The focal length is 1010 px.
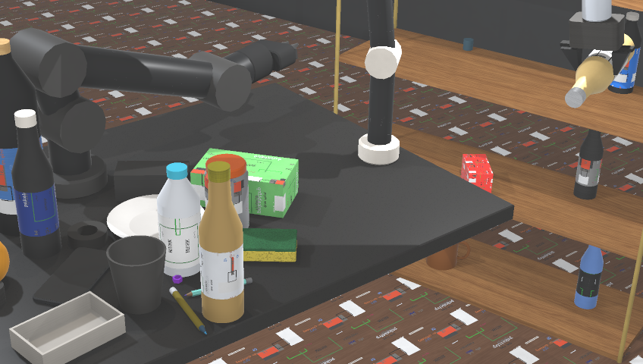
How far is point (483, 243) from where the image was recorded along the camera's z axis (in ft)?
10.090

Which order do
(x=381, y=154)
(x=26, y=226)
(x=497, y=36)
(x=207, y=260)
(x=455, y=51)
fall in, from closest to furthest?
(x=207, y=260)
(x=26, y=226)
(x=381, y=154)
(x=455, y=51)
(x=497, y=36)

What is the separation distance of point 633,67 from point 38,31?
152.5cm

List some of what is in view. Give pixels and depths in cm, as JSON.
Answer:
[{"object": "sponge", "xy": [269, 245], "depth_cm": 155.4}, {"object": "bottle", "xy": [34, 192], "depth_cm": 150.0}]

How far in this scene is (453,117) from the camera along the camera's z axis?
3.944 m

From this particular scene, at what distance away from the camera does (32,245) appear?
5.056 ft

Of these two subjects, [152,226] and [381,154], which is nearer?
[152,226]

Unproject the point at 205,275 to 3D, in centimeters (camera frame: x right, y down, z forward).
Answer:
(-15.9, 12.8, 138.6)

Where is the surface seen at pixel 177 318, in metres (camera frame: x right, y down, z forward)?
(-0.203, 0.192, 1.423)

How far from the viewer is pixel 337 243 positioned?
5.283 ft

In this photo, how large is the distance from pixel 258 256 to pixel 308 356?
1.092m

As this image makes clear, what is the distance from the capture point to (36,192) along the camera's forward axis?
1.500m

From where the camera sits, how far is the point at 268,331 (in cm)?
268.3

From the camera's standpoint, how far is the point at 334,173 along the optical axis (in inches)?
71.98

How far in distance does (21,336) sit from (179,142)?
0.675 metres

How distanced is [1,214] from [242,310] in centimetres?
44.8

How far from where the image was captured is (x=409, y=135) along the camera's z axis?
3035 millimetres

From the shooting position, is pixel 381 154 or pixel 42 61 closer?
pixel 42 61
